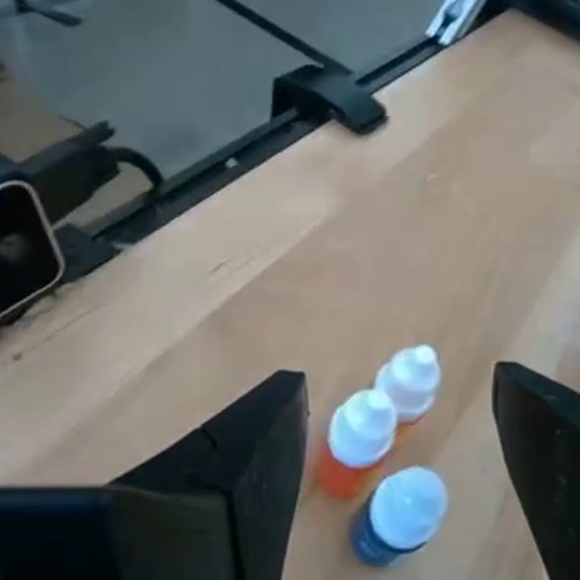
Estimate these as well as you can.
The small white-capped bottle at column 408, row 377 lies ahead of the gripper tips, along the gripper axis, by 29 mm.
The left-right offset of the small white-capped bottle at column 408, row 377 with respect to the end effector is 5 mm to the right.
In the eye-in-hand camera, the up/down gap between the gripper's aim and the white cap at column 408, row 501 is 34 mm down.
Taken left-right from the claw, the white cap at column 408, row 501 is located 3 mm to the right.
